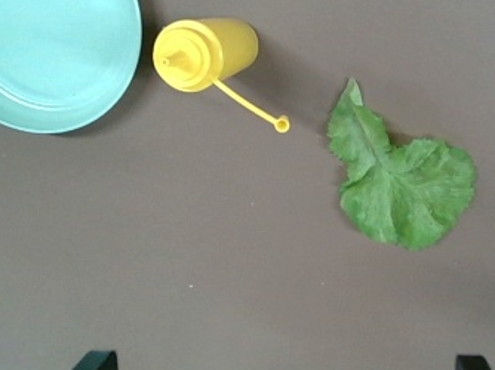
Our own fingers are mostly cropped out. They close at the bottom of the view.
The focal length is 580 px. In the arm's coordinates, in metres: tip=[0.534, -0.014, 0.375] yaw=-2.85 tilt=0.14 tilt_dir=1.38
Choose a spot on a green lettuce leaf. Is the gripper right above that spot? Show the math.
Green lettuce leaf: pixel (403, 194)
Spot straight below the gripper: (340, 128)
Error right in the image ~ 0.059 m
Error up in the image ~ -0.062 m
Image right, in the arm's axes = (cos(yaw), sin(yaw)) = (cos(-2.85), sin(-2.85)) = (-0.958, -0.287)
Image up, in the arm's axes = (-sin(yaw), cos(yaw)) = (0.287, -0.958)
Move = error right * image right + error up * image up = 0.059 * (-0.958, -0.287) + (-0.062) * (0.287, -0.958) = (-0.074, 0.042) m
Goal = tip + move = (0.534, -0.014) + (-0.074, 0.042) = (0.460, 0.028) m
Length of the move = sqrt((-0.074)**2 + 0.042**2) = 0.085 m
Lined up (within 0.02 m)? 0.085 >= 0.02, so no
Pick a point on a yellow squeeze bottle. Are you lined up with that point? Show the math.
Yellow squeeze bottle: pixel (202, 52)
Spot straight below the gripper: (340, 128)
Error right in the image ~ -0.082 m
Error up in the image ~ 0.077 m
Image right, in the arm's axes = (cos(yaw), sin(yaw)) = (cos(-2.85), sin(-2.85)) = (-0.958, -0.287)
Image up, in the arm's axes = (-sin(yaw), cos(yaw)) = (0.287, -0.958)
Move = error right * image right + error up * image up = -0.082 * (-0.958, -0.287) + 0.077 * (0.287, -0.958) = (0.101, -0.050) m
Goal = tip + move = (0.534, -0.014) + (0.101, -0.050) = (0.635, -0.064) m
Length of the move = sqrt(0.101**2 + (-0.050)**2) = 0.113 m
Lined up (within 0.02 m)? 0.113 >= 0.02, so no
